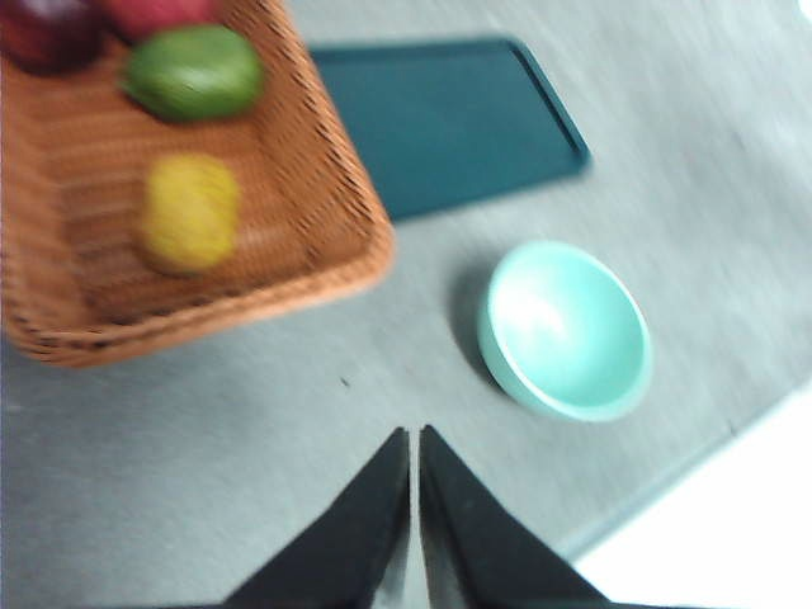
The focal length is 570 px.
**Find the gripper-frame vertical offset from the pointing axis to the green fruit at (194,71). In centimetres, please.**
8.1 cm up.

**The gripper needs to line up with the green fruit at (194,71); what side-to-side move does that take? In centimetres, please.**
13.0 cm to the left.

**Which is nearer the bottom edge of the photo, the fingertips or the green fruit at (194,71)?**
The fingertips.

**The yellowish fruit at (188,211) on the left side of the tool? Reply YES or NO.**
YES.

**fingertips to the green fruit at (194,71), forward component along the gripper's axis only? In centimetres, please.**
26.0 cm.

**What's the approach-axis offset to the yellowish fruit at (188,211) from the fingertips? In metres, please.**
0.196 m.

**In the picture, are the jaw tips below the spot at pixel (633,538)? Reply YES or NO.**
NO.

